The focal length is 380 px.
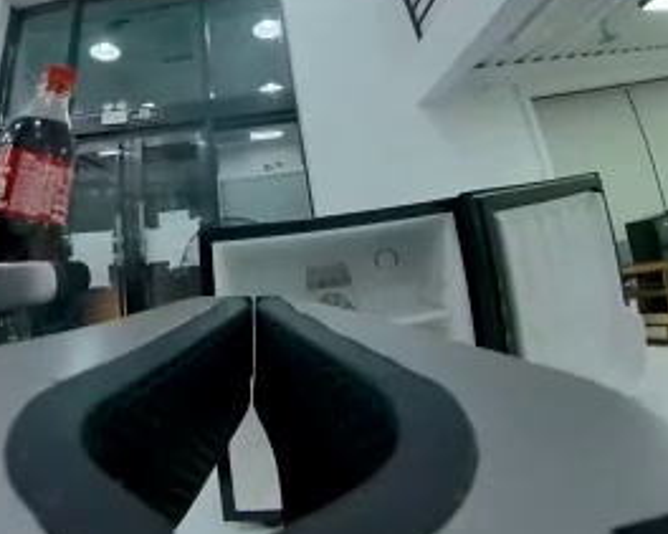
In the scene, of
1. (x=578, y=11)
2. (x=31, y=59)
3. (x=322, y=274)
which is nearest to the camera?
(x=322, y=274)

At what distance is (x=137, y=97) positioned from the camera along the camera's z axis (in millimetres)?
3904

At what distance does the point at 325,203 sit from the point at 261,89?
5.167 feet

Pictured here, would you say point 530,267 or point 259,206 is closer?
point 530,267

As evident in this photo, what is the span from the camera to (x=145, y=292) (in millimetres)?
4075

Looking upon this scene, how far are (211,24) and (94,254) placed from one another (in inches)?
127.41

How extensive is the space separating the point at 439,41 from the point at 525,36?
98.7 centimetres

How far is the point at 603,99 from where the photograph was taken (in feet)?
14.204

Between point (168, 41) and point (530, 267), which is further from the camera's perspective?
point (168, 41)

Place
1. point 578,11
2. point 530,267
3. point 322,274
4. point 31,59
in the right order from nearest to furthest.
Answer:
1. point 530,267
2. point 322,274
3. point 578,11
4. point 31,59

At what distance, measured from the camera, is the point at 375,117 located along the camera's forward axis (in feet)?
12.891

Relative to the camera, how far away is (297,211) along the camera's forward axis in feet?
13.863

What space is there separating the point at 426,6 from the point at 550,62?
179.3 cm

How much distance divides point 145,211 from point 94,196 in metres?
0.669

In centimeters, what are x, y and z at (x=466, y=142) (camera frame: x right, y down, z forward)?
(149.2, -126.2, 406.1)

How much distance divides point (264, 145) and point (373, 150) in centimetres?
122.7

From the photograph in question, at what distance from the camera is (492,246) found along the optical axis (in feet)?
2.208

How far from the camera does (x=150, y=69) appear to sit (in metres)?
3.899

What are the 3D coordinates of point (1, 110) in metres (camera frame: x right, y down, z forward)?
(-4.385, -1.729, 3.580)

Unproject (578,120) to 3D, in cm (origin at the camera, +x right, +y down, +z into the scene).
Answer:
(308.6, -154.2, 428.2)

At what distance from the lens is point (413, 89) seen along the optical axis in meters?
3.953

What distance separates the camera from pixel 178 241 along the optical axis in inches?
160.84

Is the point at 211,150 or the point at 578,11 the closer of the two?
the point at 578,11
